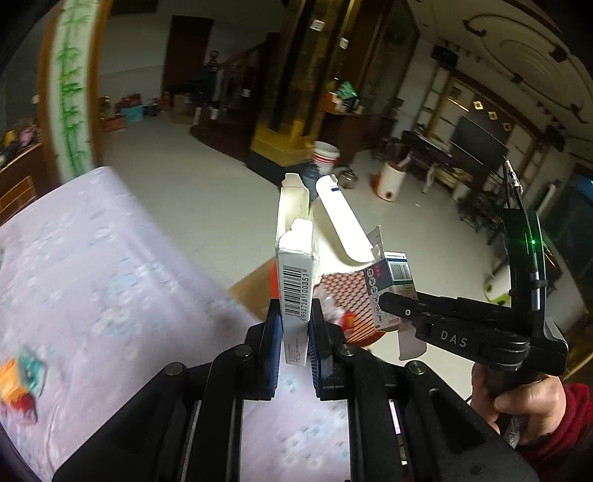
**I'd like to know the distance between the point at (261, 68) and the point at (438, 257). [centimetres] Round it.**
325

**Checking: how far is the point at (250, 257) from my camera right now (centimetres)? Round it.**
139

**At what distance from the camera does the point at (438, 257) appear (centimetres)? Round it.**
195

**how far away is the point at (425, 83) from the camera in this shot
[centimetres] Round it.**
326

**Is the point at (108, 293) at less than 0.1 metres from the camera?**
no

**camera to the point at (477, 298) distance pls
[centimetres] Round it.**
166

